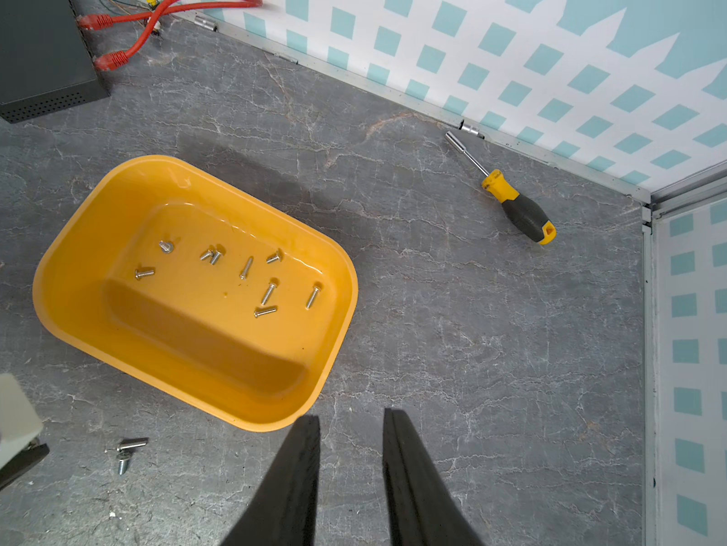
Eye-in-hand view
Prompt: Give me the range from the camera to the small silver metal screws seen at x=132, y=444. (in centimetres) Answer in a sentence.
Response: The small silver metal screws seen at x=132, y=444 sit about 27 cm away.

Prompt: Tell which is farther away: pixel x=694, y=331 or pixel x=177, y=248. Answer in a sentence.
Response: Pixel x=694, y=331 sits farther back.

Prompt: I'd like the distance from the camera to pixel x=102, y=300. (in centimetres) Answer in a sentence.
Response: It's roughly 29 cm from the lens.

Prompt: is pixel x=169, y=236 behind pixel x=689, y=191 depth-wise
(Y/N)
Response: N

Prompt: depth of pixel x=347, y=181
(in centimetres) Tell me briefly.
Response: Somewhere near 38 cm.

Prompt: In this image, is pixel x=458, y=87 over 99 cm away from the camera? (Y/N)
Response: N

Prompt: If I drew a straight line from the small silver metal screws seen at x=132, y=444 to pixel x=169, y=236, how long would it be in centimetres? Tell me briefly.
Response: Estimated: 19 cm.

